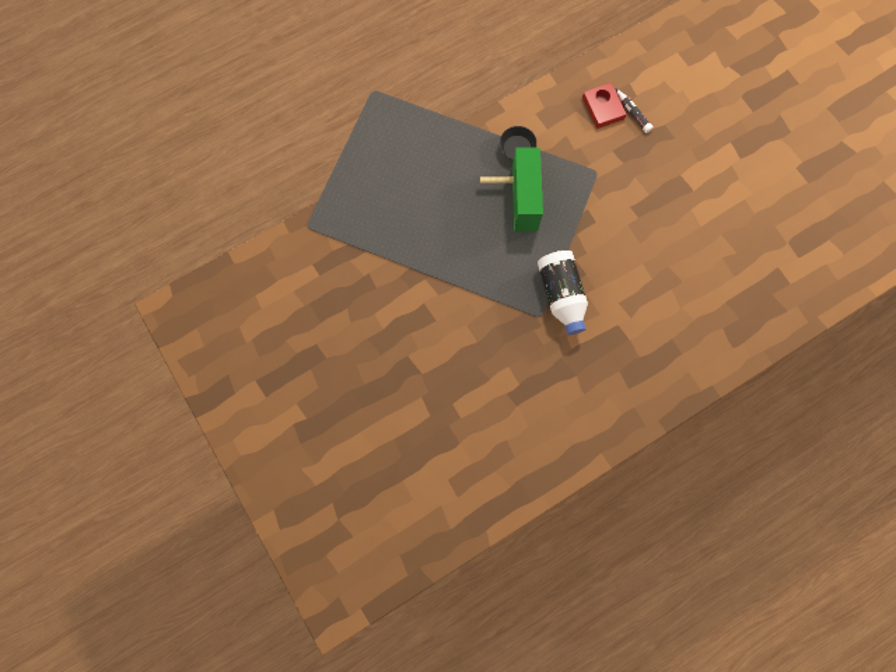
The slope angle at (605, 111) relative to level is 0°.
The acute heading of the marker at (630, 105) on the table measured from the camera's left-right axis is 56°.
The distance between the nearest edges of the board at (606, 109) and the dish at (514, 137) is 11.2cm.
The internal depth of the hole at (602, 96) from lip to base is 1.6cm.
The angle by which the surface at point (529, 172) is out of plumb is 90°.
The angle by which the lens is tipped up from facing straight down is 14°.
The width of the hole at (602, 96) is 2.6cm.
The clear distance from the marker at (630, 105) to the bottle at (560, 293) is 26.9cm.
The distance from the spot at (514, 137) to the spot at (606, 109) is 16.5cm.
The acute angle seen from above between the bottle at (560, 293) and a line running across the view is 76°.
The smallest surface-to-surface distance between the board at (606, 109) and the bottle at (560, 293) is 24.7cm.
